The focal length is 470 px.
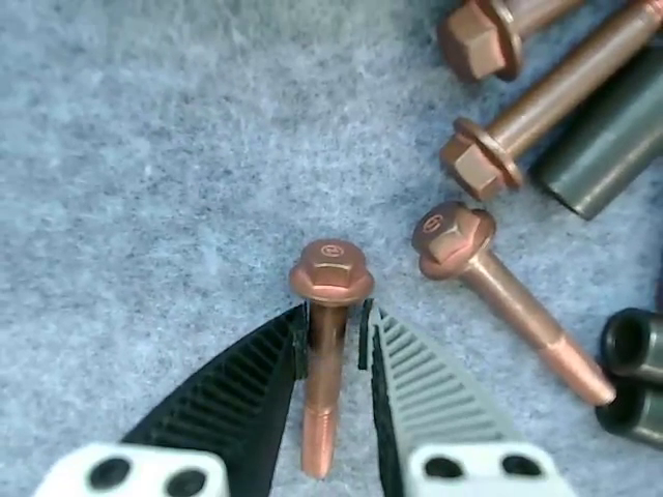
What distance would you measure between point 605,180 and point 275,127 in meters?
0.07

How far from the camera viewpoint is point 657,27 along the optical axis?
92mm

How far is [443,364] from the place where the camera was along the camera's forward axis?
99mm

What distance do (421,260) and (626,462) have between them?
101 mm

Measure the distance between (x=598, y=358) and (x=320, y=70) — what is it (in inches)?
4.21

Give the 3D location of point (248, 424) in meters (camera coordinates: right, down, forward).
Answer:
(-0.015, 0.033, 0.087)

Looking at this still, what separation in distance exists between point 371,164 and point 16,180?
0.09m

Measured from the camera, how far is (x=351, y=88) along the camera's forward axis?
0.10m

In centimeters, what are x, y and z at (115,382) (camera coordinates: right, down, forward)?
(-6.3, 4.0, 13.8)

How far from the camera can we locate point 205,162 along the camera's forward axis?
0.11m

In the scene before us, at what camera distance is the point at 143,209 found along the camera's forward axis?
11.6 cm

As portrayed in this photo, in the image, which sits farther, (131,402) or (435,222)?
(131,402)

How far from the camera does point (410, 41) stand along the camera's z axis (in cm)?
10.2

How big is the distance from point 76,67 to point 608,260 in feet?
0.44

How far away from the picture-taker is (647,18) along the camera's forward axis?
0.297 feet

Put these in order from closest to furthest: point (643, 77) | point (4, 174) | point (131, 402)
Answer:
point (643, 77), point (4, 174), point (131, 402)

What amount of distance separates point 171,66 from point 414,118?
56 mm

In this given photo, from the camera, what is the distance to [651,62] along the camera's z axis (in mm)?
91

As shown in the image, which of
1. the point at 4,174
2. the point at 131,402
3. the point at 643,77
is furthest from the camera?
the point at 131,402

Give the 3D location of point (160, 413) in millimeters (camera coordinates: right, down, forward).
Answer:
(-32, 31, 87)

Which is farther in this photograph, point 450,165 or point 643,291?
point 643,291

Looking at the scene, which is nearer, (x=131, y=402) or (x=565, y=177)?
(x=565, y=177)

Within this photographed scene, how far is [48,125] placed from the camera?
0.353 ft
